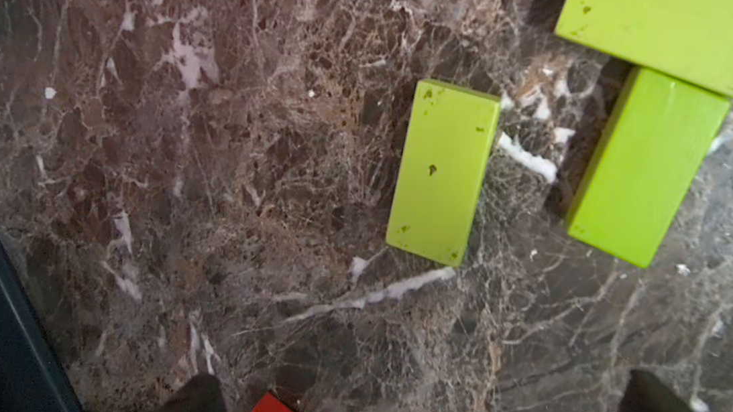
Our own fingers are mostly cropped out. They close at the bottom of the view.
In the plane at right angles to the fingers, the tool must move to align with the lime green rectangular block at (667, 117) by 78 millimeters right and 30 millimeters up.
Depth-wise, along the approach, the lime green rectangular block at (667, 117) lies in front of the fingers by 68 millimeters.
